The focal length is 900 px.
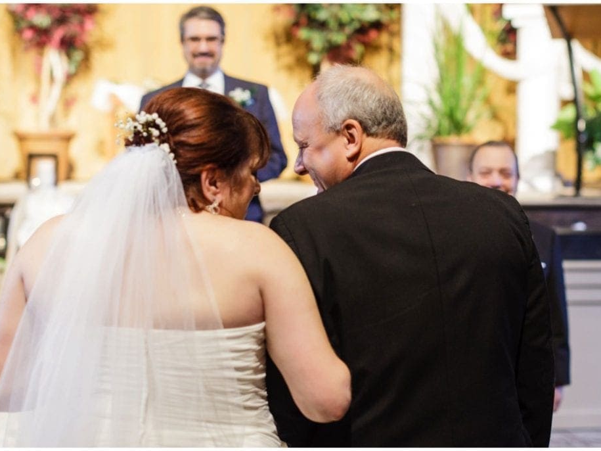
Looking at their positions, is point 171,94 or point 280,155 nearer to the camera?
point 171,94

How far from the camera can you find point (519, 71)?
5996 mm

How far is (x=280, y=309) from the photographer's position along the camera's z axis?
5.10 ft

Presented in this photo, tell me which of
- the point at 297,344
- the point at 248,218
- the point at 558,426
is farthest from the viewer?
the point at 558,426

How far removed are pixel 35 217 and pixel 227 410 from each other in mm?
2842

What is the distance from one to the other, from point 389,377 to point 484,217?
0.36m

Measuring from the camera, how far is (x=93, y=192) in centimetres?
171

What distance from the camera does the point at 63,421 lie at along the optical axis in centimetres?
161

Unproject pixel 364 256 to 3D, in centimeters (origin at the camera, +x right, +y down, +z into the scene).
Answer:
(12, 6, 167)

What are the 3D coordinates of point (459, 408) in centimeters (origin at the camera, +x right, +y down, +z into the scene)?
(30, 34, 170)

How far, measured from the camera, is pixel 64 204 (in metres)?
4.34

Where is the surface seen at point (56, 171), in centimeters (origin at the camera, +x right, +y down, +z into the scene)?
(-147, -33, 541)

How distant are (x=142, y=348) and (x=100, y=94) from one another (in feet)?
15.7

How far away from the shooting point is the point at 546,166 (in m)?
6.06

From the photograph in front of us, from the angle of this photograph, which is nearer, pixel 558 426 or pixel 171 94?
pixel 171 94

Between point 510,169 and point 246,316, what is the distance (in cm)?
198

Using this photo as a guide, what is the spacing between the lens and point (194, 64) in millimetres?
3891

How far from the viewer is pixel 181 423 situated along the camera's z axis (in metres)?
1.61

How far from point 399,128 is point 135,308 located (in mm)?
628

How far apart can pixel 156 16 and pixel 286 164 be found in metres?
2.94

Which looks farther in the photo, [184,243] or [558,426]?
[558,426]

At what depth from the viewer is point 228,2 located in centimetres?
644

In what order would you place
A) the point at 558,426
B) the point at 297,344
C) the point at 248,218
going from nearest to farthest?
1. the point at 297,344
2. the point at 248,218
3. the point at 558,426
